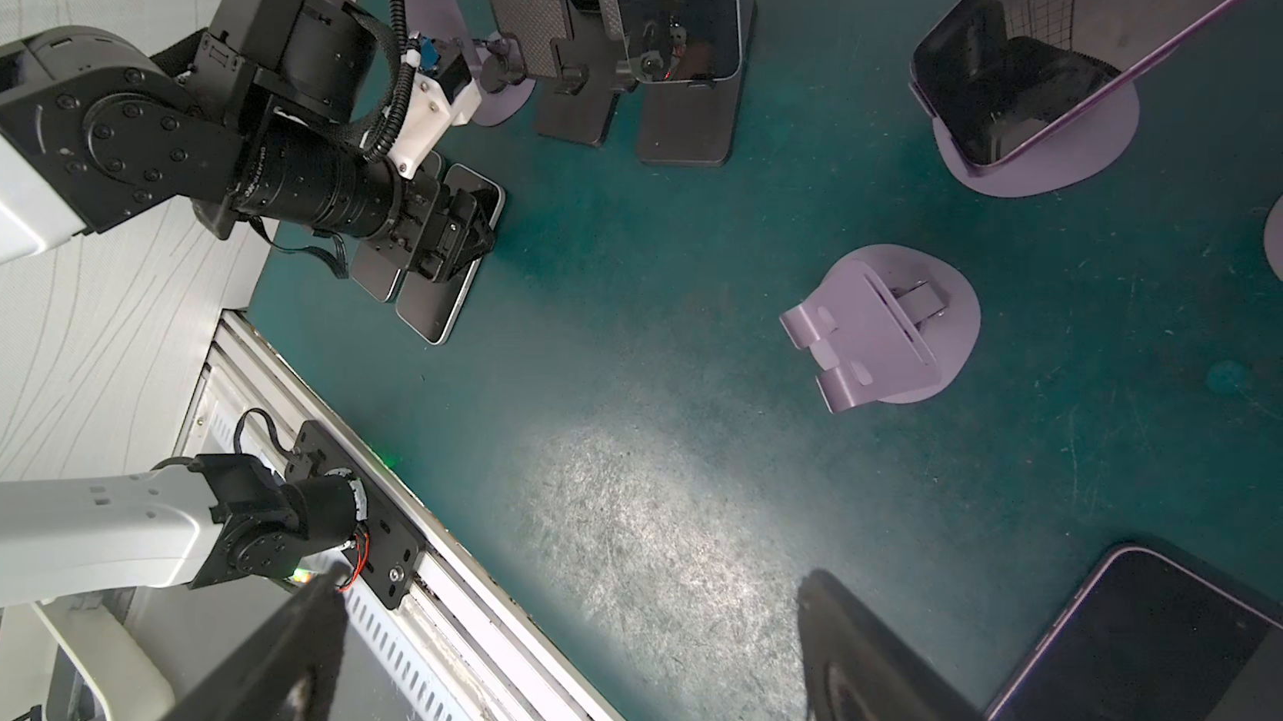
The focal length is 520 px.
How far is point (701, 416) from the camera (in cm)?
35.0
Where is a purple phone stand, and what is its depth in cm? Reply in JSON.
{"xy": [885, 325], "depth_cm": 22.1}
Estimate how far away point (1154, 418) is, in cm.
24.4
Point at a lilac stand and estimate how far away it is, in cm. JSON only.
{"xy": [1085, 145], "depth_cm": 26.5}
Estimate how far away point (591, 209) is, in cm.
41.0
